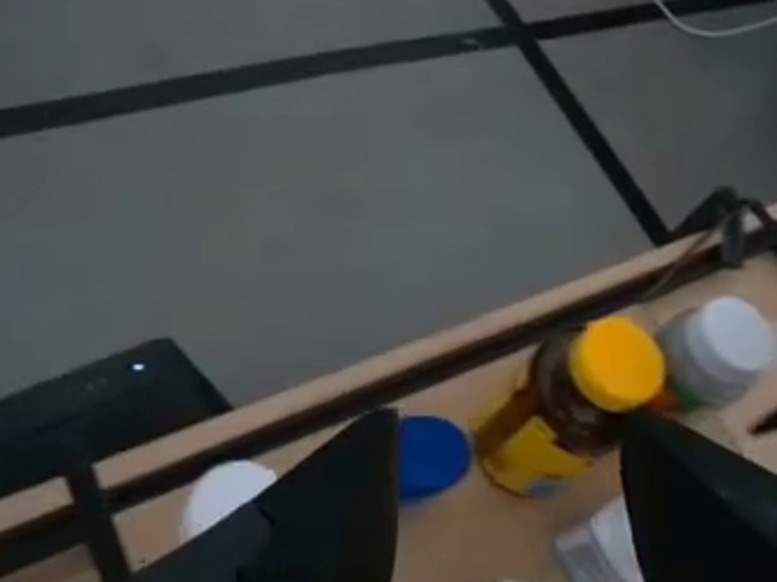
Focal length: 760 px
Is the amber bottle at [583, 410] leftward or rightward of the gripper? Right.
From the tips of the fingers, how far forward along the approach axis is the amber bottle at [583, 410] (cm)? 25.2 cm.
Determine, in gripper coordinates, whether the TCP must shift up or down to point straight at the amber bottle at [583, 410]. Down.
